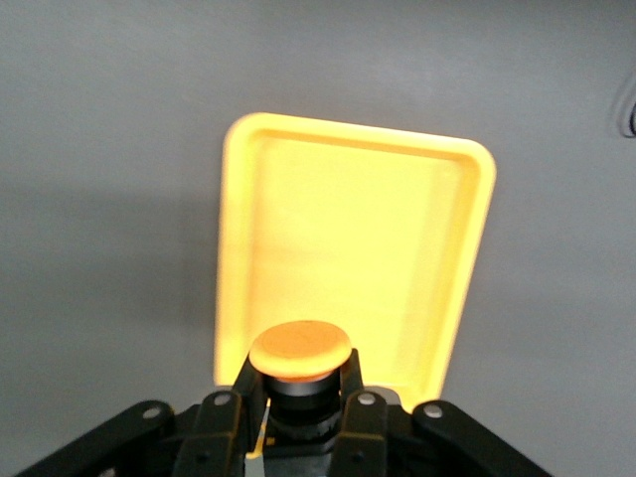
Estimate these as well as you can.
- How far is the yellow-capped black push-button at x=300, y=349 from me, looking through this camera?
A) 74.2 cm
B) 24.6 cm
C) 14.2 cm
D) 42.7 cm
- C
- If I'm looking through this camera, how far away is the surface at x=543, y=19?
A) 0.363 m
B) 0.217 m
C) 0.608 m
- A
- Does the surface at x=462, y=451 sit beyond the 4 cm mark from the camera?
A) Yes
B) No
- A
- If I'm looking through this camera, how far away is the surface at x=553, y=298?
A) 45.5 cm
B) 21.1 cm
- A
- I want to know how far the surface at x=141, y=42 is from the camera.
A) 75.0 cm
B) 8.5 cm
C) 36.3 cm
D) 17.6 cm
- C
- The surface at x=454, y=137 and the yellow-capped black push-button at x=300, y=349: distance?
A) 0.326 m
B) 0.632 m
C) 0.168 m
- A
